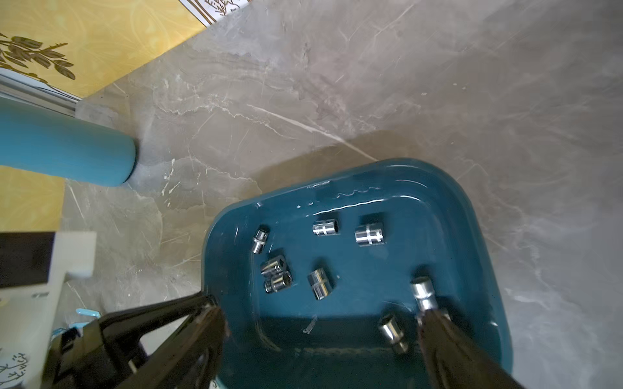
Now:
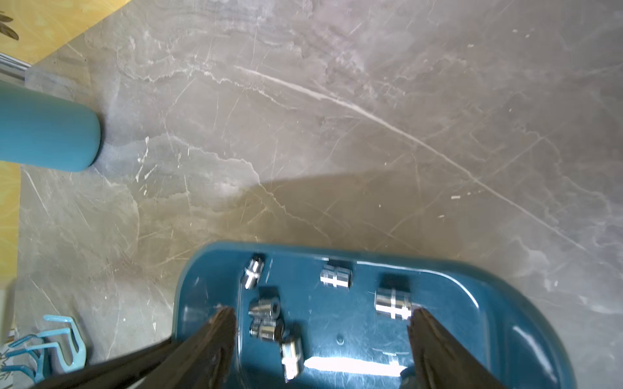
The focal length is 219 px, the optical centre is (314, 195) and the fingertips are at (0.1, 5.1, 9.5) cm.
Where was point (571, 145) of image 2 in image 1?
[496, 170]
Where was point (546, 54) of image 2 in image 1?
[478, 102]
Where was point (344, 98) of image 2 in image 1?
[329, 131]
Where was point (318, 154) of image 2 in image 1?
[308, 175]
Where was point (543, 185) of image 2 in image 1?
[477, 201]
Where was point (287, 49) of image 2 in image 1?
[287, 92]
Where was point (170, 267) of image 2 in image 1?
[186, 267]
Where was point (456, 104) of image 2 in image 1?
[413, 137]
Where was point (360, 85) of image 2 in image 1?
[342, 121]
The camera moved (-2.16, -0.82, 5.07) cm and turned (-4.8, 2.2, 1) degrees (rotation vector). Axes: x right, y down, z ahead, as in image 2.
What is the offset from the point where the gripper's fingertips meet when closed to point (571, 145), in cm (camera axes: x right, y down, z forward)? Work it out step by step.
Match in image 1: (496, 170)
Lens distortion: small
Corrected for the turn = (496, 170) rotated by (4.8, -2.2, -1) degrees = (484, 149)
Shift in x = 484 - 571 = -87 px
Pixels from centre = 484 - 314 = 170 px
Depth = (focal length × move right - pixels from centre × move ahead) / shift = (219 × (-2.16) - 170 × 5.07) / (-87) = (-473.04 - 861.9) / (-87) = -1334.94 / (-87) = 15.3 cm
Right of the camera ≈ 18.0 cm
Down from the camera ≈ -3.3 cm
Offset = (right, down, depth) - fingertips = (18.0, -3.3, 15.3) - (0.1, 5.1, 9.5) = (17.9, -8.4, 5.8) cm
Would closing now pinch that exact spot? no
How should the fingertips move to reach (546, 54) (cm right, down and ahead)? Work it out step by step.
Match in image 1: (478, 102)
Lens distortion: small
Corrected for the turn = (478, 102) rotated by (4.8, -2.2, -1) degrees = (470, 80)
Shift in x = 470 - 546 = -76 px
Pixels from centre = 470 - 314 = 156 px
Depth = (focal length × move right - pixels from centre × move ahead) / shift = (219 × (-2.16) - 156 × 5.07) / (-76) = (-473.04 - 790.92) / (-76) = -1263.96 / (-76) = 16.6 cm
Right of the camera ≈ 17.6 cm
Down from the camera ≈ -10.0 cm
Offset = (right, down, depth) - fingertips = (17.6, -10.0, 16.6) - (0.1, 5.1, 9.5) = (17.5, -15.1, 7.1) cm
Would closing now pinch that exact spot? no
